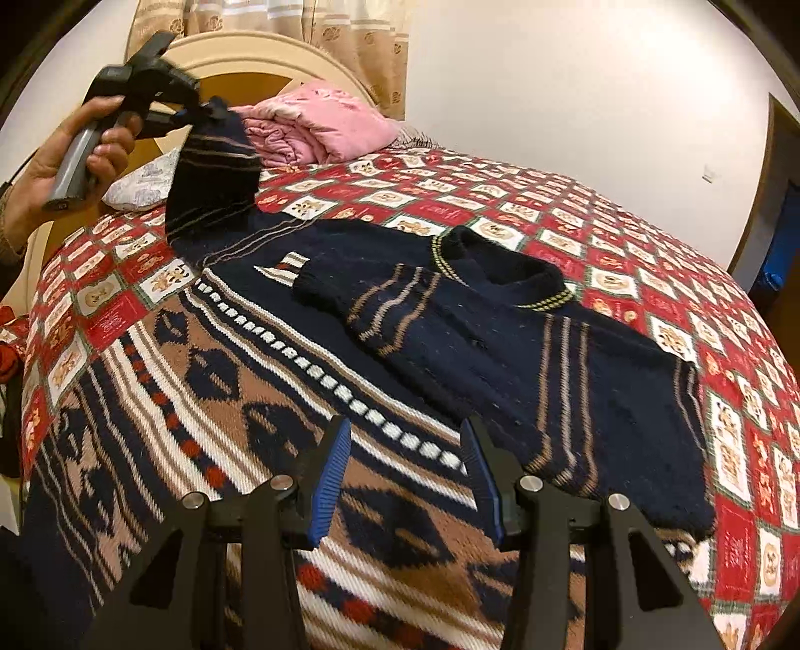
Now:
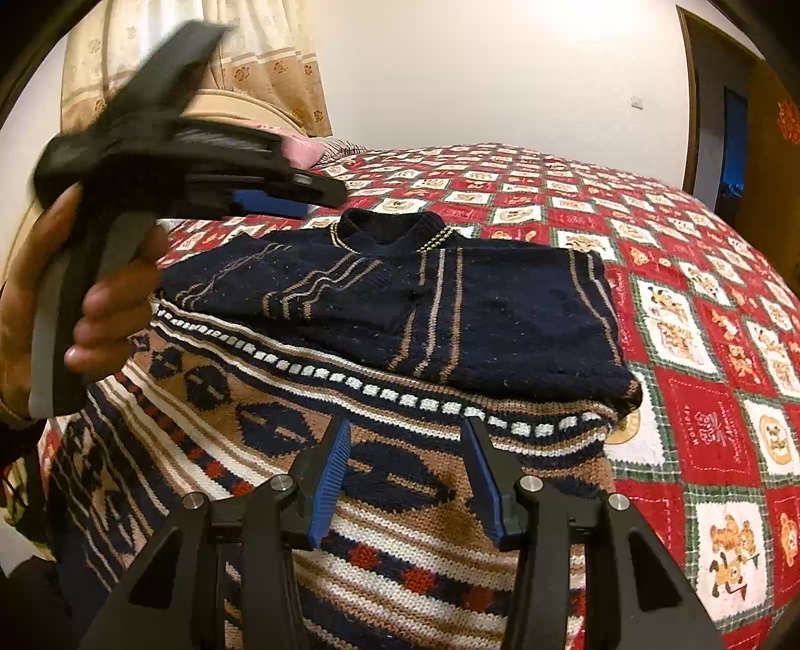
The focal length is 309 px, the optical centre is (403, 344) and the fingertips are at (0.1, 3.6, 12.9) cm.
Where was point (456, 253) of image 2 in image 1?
[581, 328]
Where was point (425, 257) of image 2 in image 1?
[549, 323]
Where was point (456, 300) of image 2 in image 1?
[584, 392]
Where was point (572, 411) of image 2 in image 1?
[670, 538]
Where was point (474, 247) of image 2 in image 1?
[600, 327]
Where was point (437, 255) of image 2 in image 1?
[561, 323]
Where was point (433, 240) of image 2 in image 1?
[552, 299]
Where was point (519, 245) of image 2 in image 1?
[628, 333]
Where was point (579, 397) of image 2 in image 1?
[679, 527]
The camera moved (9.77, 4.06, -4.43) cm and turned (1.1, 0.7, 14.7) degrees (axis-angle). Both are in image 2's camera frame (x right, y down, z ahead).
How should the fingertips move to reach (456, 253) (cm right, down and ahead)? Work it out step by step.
Same point in image 1: (581, 328)
Lens distortion: too large to triangulate
Estimated depth ≈ 29.3 cm
Right of the camera ≈ 5.3 cm
Down from the camera ≈ -8.9 cm
Offset = (right, down, depth) − fingertips = (5.3, -8.9, 29.3) − (0.1, 3.6, 12.9) = (5.2, -12.5, 16.4) cm
Between the fingers? no
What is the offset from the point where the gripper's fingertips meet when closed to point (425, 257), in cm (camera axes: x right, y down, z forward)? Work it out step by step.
Same point in image 1: (549, 323)
Lens distortion: too large to triangulate
Estimated depth ≈ 30.1 cm
Right of the camera ≈ 2.2 cm
Down from the camera ≈ -8.7 cm
Offset = (right, down, depth) − fingertips = (2.2, -8.7, 30.1) − (0.1, 3.6, 12.9) = (2.1, -12.3, 17.2) cm
Between the fingers? no
